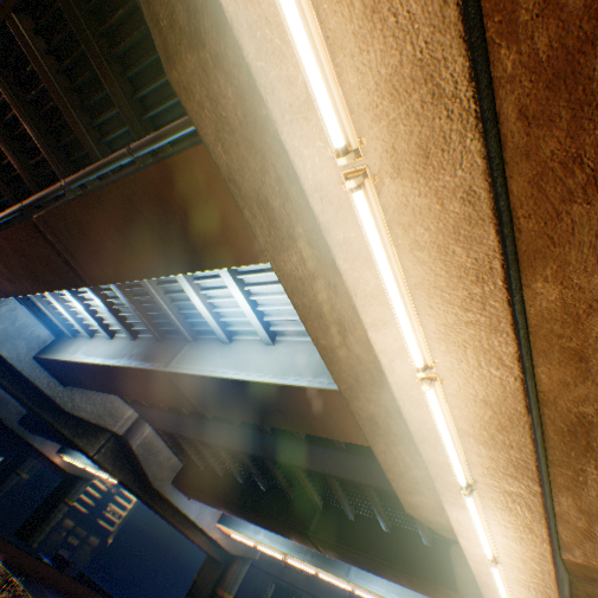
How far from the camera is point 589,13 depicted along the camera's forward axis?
2.38 metres

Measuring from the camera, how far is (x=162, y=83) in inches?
280

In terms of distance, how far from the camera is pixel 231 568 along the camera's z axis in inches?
1106

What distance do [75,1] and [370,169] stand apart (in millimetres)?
7220

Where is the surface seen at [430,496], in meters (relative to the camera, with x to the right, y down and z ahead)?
(2.68, 4.03, 7.60)

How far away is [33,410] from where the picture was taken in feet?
64.6

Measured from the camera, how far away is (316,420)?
9.53 m

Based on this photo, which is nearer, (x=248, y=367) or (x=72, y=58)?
(x=72, y=58)

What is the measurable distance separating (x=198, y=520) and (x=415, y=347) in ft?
87.4

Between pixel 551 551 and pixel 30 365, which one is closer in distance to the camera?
pixel 551 551

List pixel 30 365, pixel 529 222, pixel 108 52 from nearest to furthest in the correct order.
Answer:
1. pixel 529 222
2. pixel 108 52
3. pixel 30 365

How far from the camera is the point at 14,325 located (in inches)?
695

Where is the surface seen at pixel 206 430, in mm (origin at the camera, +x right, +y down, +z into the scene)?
(-5035, 7203, 20722)

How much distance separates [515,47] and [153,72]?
6.66 m

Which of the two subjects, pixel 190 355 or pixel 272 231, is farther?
pixel 190 355

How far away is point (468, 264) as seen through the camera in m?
3.18

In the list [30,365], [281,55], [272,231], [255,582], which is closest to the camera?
[281,55]

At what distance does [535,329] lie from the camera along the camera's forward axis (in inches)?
158

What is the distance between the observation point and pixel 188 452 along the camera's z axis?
2273 centimetres

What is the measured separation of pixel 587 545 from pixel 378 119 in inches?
304

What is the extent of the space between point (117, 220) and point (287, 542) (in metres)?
22.7

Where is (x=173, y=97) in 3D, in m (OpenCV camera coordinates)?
(-2.31, -3.71, 7.11)

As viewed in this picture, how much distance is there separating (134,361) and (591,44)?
13823 millimetres
